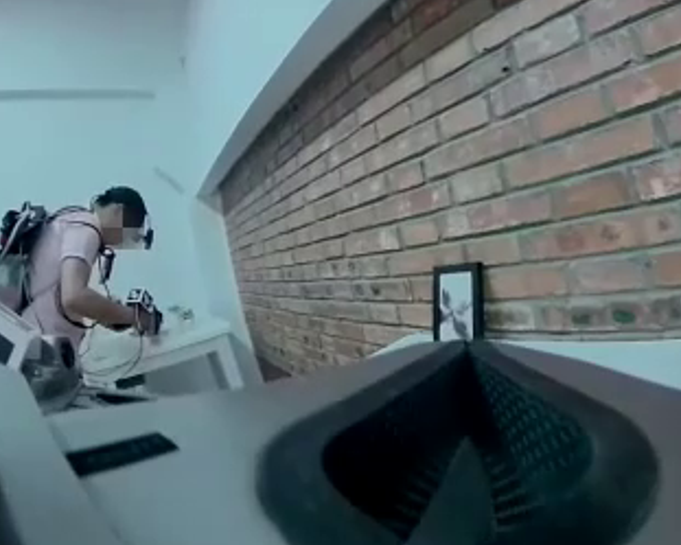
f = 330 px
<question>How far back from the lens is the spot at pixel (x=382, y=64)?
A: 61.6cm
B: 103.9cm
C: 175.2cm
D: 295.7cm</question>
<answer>A</answer>
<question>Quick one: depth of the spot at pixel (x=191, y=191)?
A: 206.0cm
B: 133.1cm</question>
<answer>A</answer>
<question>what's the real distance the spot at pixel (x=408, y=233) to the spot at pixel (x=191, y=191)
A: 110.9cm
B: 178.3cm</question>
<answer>B</answer>
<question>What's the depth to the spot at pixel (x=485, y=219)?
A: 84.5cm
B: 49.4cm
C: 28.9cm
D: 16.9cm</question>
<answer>B</answer>
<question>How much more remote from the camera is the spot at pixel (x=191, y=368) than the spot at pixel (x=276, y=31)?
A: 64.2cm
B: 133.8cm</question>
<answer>B</answer>
